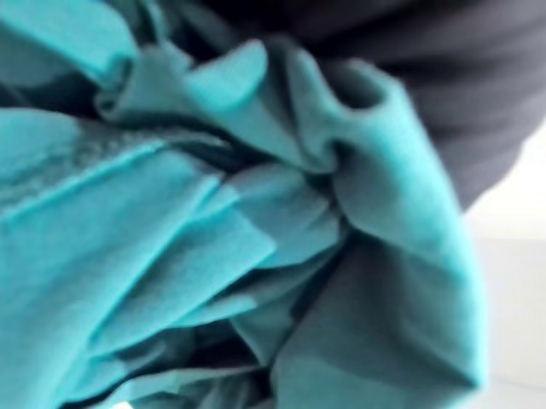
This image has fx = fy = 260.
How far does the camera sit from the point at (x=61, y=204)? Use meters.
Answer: approximately 0.045m
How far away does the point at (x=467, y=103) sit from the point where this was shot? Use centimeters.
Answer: approximately 6.1cm
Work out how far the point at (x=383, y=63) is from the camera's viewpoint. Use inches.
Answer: approximately 2.2in
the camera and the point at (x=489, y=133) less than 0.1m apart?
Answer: yes
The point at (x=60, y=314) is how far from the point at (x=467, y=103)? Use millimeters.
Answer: approximately 93mm
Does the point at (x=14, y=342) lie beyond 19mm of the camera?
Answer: yes
